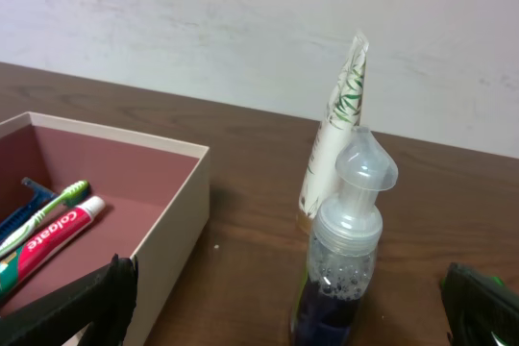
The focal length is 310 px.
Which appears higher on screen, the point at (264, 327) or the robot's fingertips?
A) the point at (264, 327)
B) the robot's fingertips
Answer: B)
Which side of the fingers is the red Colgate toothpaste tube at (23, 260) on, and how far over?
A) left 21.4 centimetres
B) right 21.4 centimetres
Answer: A)
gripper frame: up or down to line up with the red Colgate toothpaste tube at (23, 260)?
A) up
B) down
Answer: B)
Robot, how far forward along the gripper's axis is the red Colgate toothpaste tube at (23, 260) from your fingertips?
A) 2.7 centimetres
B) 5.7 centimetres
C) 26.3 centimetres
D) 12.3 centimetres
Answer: D)
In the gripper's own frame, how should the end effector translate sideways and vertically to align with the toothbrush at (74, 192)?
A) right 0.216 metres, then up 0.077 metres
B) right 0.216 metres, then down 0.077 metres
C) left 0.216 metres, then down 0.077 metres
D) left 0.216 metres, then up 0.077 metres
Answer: C)
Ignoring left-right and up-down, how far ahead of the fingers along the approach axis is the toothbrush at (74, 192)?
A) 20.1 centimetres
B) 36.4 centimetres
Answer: A)
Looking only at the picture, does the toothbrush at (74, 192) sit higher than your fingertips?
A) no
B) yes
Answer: B)
